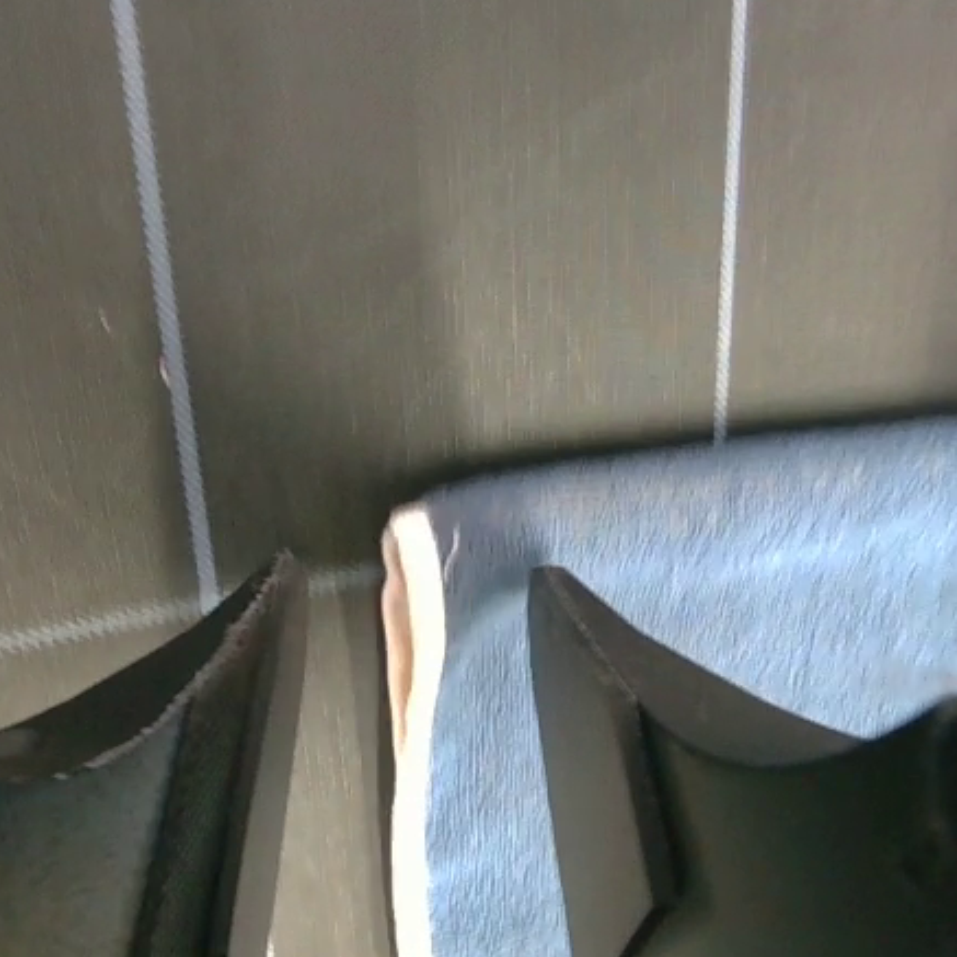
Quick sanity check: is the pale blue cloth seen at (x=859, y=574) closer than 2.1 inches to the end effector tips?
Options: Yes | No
No
